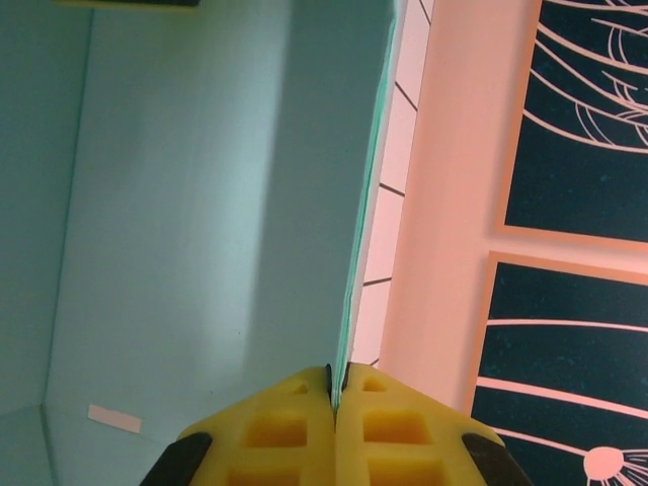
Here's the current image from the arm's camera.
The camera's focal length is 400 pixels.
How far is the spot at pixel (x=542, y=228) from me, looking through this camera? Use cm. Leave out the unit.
44.5
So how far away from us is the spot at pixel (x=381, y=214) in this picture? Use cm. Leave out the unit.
41.0
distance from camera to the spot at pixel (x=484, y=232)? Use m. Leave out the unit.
0.471
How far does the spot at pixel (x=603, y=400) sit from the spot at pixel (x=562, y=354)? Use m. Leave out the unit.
0.058
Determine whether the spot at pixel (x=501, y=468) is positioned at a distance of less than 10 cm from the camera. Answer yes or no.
Yes
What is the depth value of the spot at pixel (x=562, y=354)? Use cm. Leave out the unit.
43.6
